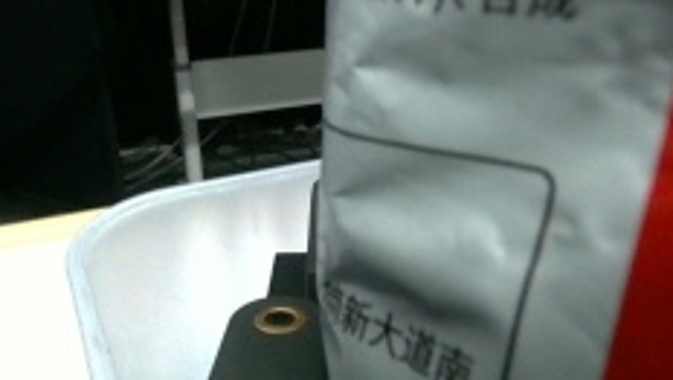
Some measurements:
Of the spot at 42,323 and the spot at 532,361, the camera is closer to the spot at 532,361.
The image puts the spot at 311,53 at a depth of one hundred sixty-eight centimetres.
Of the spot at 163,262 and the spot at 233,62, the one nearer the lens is the spot at 163,262.
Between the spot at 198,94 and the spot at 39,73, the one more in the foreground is the spot at 39,73.
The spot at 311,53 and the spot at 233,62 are twenty-one centimetres apart.
